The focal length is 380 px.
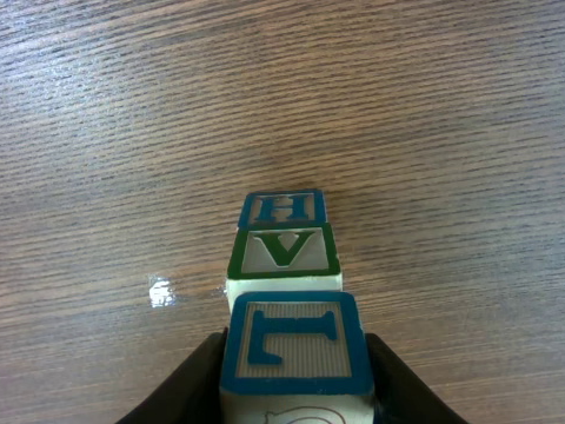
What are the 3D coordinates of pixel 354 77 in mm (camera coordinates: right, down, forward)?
(25, -47, 132)

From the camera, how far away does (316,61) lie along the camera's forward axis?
0.428 feet

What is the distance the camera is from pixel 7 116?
13.9cm

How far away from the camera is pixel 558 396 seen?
0.658 feet

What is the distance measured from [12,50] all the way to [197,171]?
0.237ft

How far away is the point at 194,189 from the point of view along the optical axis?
151mm

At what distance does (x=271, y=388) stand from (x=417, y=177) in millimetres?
105

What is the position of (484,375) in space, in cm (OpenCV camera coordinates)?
(10.5, 8.5, 19.4)

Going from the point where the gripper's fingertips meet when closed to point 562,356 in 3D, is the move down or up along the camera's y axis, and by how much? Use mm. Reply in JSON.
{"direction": "down", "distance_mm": 39}

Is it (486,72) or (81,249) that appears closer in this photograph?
(486,72)

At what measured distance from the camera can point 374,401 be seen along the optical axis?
0.074 metres

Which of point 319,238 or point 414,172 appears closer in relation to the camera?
point 319,238

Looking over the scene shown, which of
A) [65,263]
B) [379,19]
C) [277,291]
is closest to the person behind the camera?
[277,291]

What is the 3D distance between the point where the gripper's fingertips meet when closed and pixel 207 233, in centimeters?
7.7

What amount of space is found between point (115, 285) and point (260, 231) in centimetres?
9.0

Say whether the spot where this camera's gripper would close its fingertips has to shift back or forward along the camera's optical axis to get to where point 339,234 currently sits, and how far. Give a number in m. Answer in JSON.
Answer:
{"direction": "forward", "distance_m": 0.064}

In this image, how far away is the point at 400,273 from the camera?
6.57 inches

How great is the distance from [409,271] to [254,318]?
0.100 meters

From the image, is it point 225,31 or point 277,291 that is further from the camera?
point 225,31

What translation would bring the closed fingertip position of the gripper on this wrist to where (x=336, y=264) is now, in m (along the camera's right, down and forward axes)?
(0.011, -0.021, 0.006)

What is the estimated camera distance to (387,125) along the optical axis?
0.139 metres

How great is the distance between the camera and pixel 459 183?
149 mm

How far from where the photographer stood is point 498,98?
5.31 inches

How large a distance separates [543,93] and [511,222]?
52mm

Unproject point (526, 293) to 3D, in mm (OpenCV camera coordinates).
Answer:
(113, 38, 171)

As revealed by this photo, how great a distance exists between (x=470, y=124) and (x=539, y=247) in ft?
0.222

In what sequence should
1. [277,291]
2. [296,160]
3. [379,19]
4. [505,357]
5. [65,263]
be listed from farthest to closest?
[505,357], [65,263], [296,160], [379,19], [277,291]
